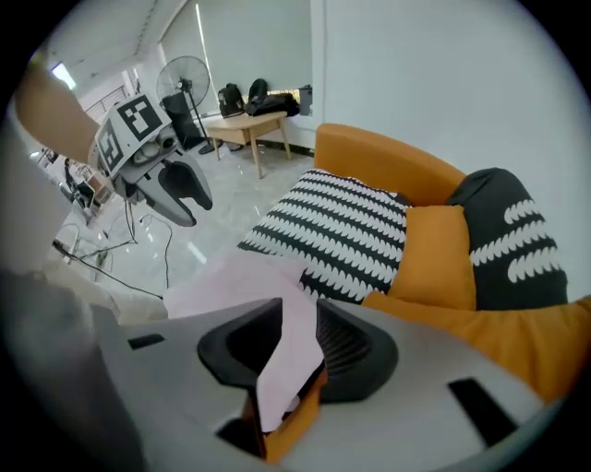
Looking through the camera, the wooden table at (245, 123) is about 829 mm away.
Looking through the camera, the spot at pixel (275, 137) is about 1332 mm away.
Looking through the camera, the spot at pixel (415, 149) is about 334 mm away.
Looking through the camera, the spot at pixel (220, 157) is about 1496 mm away.
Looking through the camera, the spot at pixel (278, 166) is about 1263 mm away.
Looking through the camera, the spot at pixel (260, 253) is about 345 mm away.
